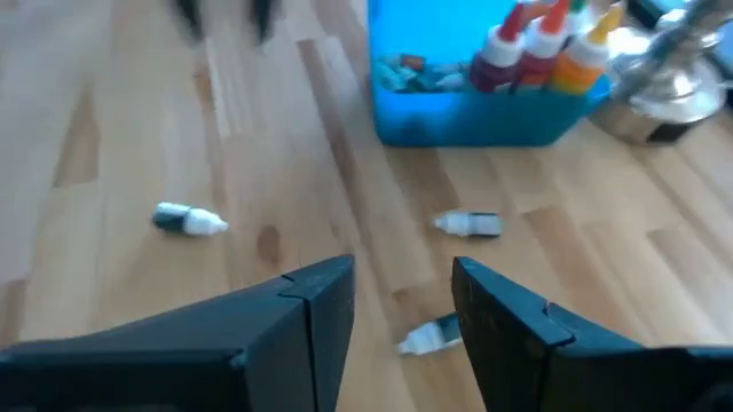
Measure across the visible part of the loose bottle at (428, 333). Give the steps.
Physical size ≈ 1.7 cm
Edge pixels: (425, 324), (434, 351)
Size in the image = √((434 - 425)² + (351 - 324)²) = 28 px
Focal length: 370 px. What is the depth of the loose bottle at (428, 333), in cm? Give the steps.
Depth = focal length × physical size / size in the image = 370 × 1.7 / 28 = 22.5 cm
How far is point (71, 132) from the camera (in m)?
0.308
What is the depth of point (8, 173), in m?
0.285
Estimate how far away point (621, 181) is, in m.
0.327
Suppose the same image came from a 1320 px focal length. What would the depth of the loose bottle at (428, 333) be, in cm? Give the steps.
Depth = focal length × physical size / size in the image = 1320 × 1.7 / 28 = 80.1 cm
